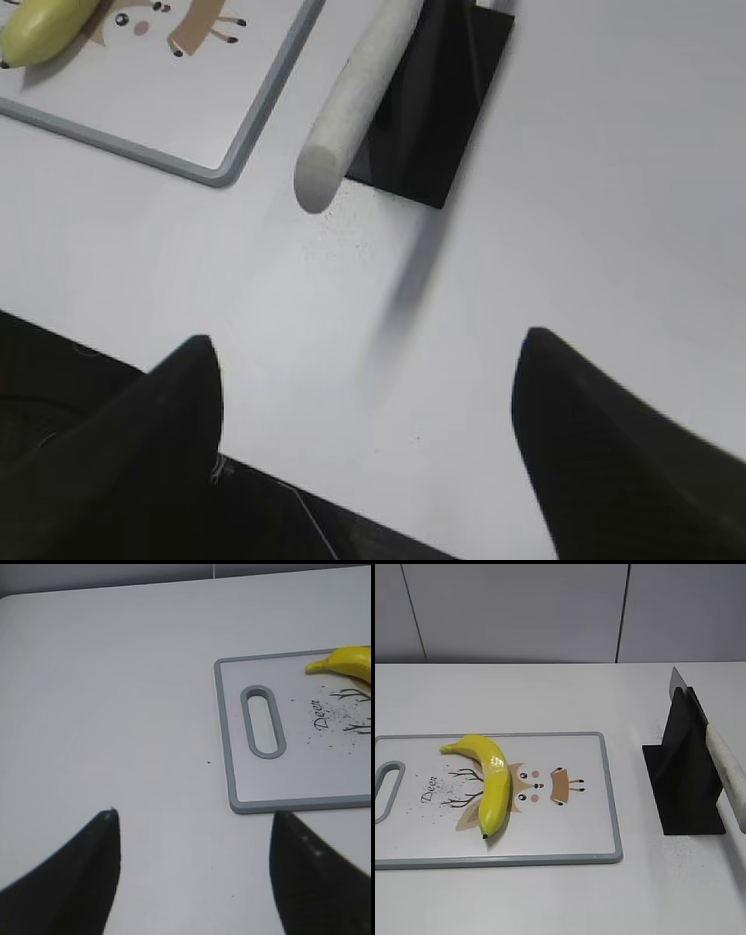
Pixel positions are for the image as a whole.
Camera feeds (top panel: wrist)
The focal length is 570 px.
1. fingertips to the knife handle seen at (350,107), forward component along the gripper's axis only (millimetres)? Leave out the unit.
126
